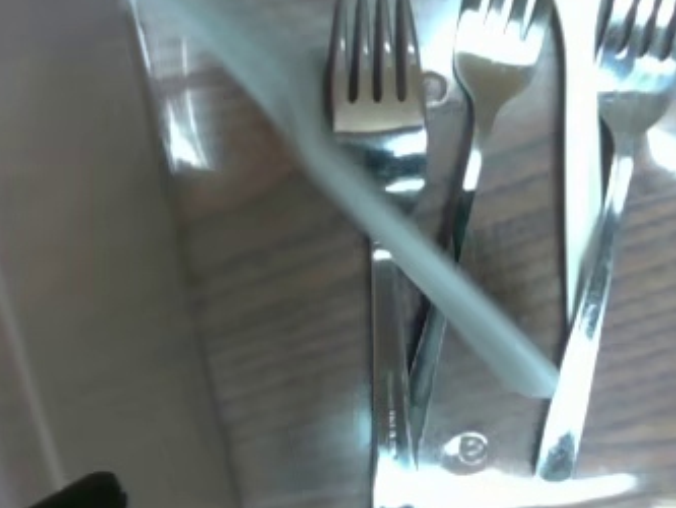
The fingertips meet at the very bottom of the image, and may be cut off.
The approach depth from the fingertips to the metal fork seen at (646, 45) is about 13 centimetres.
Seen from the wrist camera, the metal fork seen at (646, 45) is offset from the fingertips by 7 centimetres right.
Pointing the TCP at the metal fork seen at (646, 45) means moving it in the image up.
